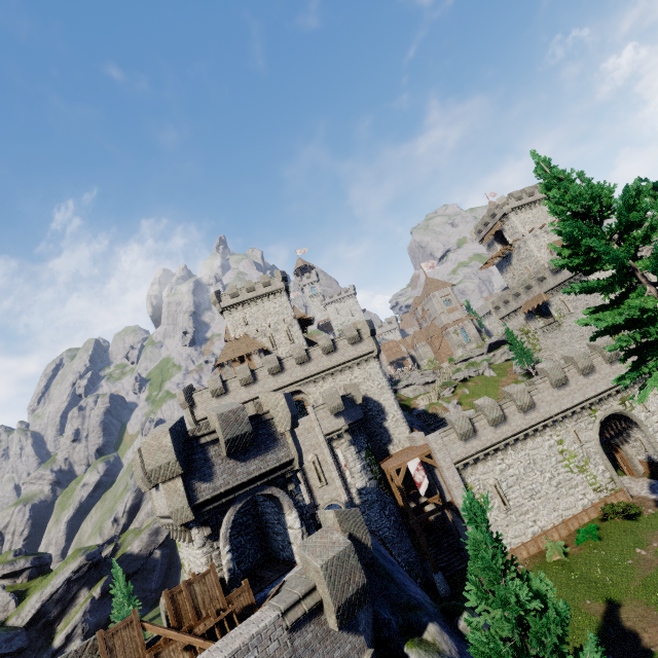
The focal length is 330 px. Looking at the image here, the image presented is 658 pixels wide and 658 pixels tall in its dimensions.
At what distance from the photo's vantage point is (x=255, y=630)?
8836mm

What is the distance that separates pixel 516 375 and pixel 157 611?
72143 millimetres

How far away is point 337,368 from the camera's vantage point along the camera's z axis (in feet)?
115

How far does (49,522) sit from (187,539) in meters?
98.2

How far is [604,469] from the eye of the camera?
27891 millimetres

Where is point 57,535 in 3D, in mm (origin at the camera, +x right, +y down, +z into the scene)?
(-62664, 47501, 75812)

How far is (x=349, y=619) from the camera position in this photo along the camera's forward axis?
32.1 ft

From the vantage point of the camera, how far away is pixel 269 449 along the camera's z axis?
1537 centimetres

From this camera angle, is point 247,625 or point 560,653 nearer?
point 560,653

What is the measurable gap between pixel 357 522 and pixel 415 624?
3.91 m

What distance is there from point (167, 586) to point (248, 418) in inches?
2754

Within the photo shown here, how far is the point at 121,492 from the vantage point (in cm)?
7462

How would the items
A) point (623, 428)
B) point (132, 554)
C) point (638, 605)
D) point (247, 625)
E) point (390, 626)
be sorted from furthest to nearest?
point (132, 554), point (623, 428), point (638, 605), point (390, 626), point (247, 625)

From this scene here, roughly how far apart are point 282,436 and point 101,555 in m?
62.2

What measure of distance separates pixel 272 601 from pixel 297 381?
24.5 meters

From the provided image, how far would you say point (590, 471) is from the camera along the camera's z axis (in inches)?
1093

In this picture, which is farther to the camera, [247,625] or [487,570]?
[247,625]

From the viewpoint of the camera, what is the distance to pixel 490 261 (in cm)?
6381

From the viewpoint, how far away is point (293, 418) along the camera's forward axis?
53.5ft

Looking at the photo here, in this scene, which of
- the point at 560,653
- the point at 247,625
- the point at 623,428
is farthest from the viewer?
the point at 623,428

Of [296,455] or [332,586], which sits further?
[296,455]

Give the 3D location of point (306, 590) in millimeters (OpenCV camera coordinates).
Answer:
(-664, 7860, 9883)

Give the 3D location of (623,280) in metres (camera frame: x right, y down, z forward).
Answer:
(10.94, -1.81, 12.22)
